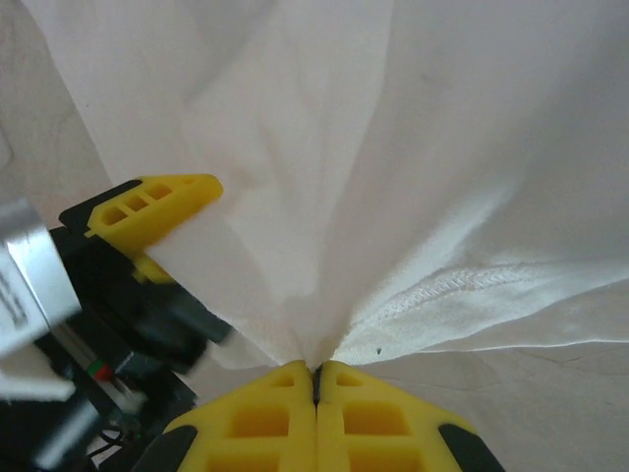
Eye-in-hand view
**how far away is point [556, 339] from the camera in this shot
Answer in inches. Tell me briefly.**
The camera is 6.4 inches from point [556, 339].

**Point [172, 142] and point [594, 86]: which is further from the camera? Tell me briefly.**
Farther: point [172, 142]

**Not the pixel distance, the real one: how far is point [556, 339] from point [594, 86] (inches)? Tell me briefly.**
About 4.0 inches apart.

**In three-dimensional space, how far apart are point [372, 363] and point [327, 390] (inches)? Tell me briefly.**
Best guess: 6.5 inches.

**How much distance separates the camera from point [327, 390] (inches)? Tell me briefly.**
3.0 inches.

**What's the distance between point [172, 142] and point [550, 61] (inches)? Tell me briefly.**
About 9.5 inches, straight-line.

